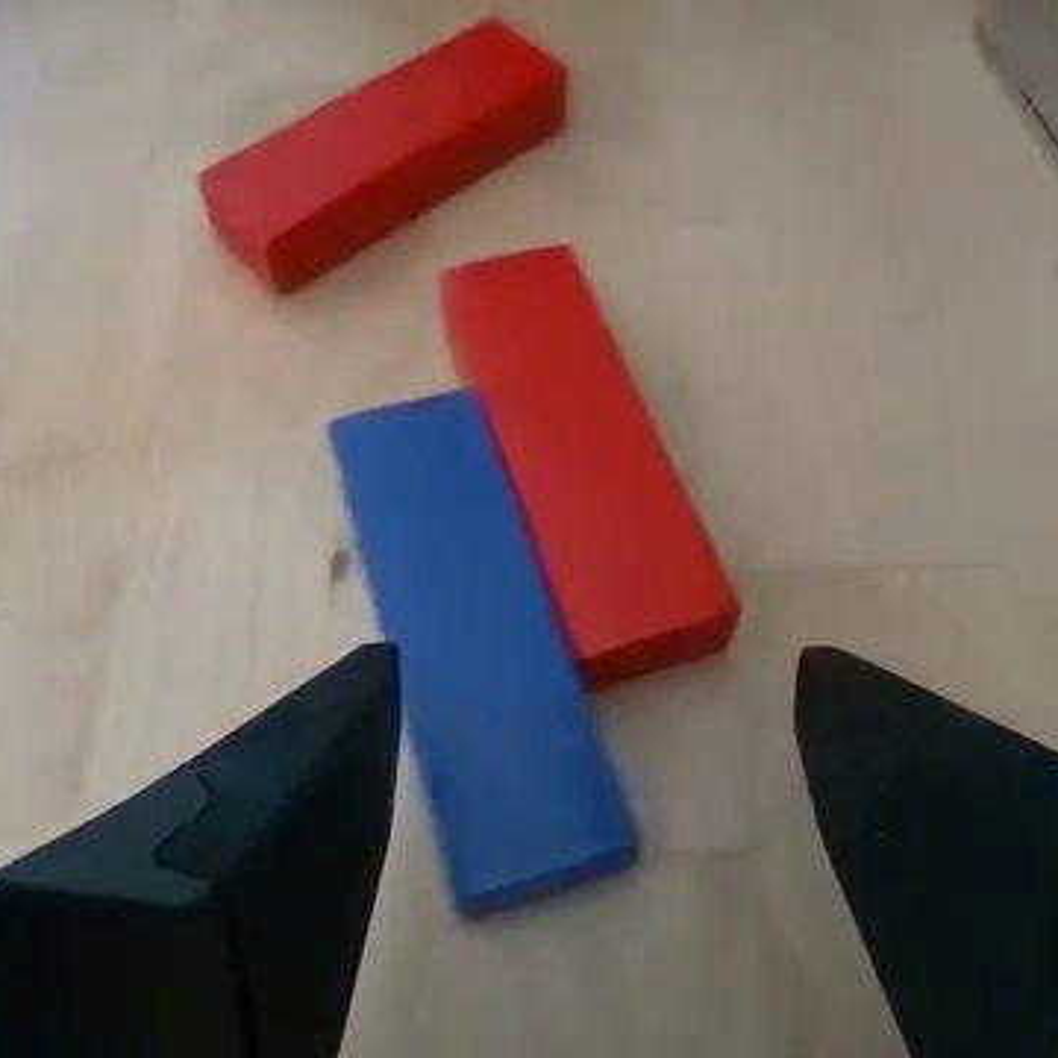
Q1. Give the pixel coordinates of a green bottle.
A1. I can't find the green bottle in this picture.

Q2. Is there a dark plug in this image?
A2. no

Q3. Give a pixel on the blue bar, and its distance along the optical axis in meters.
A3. (x=480, y=653), 0.132 metres

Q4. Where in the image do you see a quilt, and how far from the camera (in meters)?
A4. This photo doesn't show any quilt.

